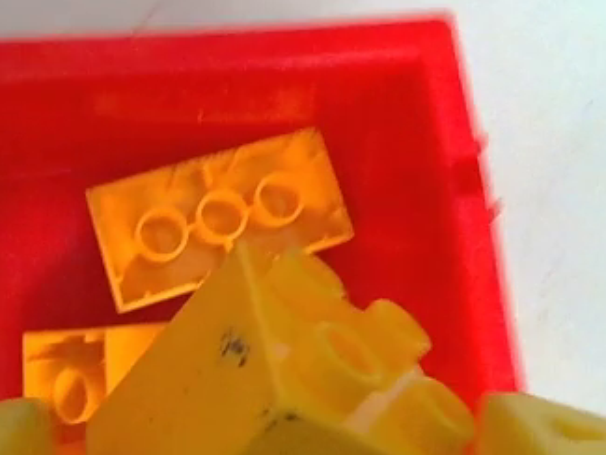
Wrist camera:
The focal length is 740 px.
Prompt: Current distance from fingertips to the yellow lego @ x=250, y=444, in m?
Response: The fingertips are 0.017 m from the yellow lego @ x=250, y=444.

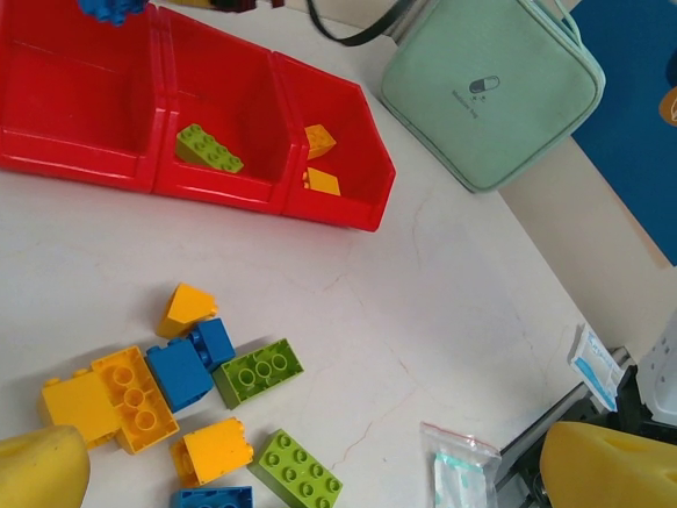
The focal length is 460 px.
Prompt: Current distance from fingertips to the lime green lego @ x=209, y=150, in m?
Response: The fingertips are 0.385 m from the lime green lego @ x=209, y=150.

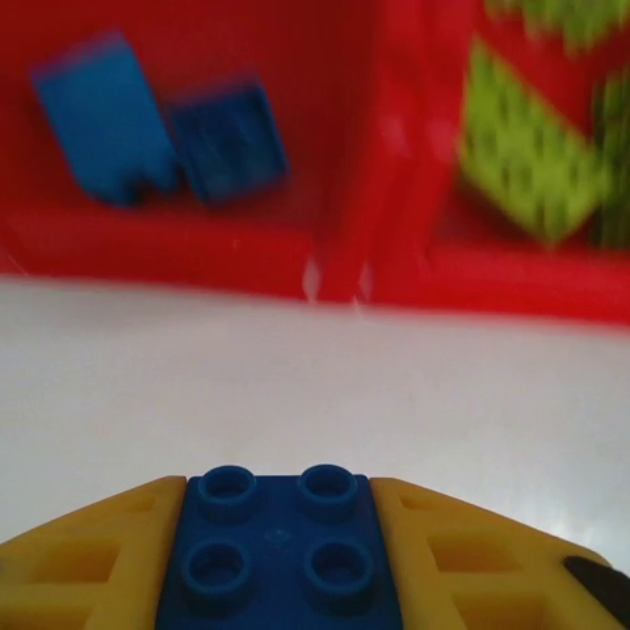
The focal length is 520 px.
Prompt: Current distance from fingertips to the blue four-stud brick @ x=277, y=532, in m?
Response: The fingertips are 0.024 m from the blue four-stud brick @ x=277, y=532.

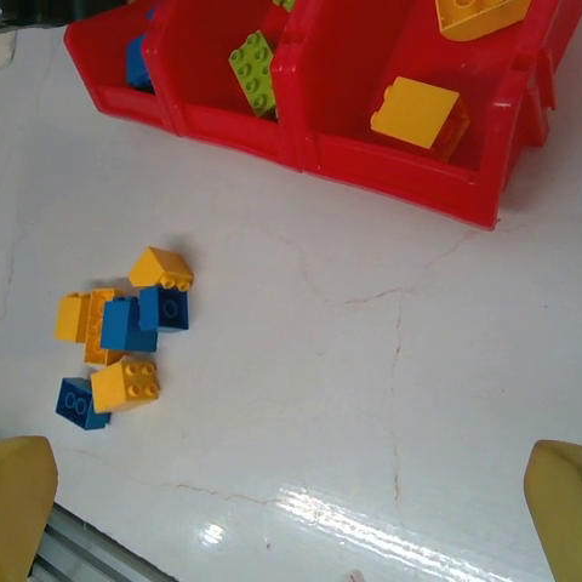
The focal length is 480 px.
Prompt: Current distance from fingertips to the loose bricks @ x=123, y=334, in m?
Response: The fingertips are 0.298 m from the loose bricks @ x=123, y=334.

